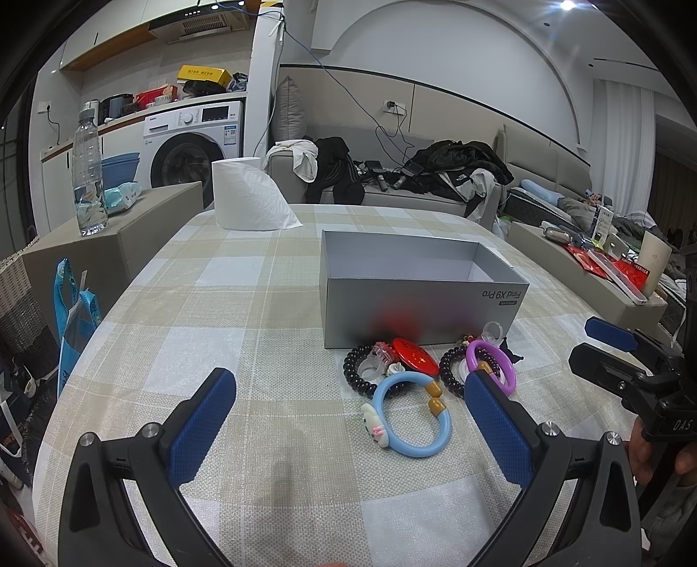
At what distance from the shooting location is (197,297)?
24.7 centimetres

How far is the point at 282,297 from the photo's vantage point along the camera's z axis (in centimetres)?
26.2

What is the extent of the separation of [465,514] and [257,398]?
147mm

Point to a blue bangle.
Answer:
(414, 417)

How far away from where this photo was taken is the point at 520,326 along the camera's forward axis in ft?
0.839

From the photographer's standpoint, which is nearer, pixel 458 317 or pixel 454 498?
pixel 454 498

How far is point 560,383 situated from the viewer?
0.602 feet

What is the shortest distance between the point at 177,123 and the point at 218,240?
4.043ft

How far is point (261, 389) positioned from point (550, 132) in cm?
324.6

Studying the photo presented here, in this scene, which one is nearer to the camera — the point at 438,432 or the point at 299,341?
the point at 438,432

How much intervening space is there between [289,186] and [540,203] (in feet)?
5.954

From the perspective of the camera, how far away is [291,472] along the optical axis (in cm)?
12.1

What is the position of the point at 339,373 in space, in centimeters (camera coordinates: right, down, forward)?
(-0.6, 5.4, 18.9)

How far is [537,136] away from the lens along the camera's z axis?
1.798 m

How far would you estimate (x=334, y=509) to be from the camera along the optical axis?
10.5 cm

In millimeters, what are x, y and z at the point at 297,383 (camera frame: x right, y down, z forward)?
(-35, 59, 176)

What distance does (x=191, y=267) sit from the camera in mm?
299

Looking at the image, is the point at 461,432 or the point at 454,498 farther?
the point at 461,432
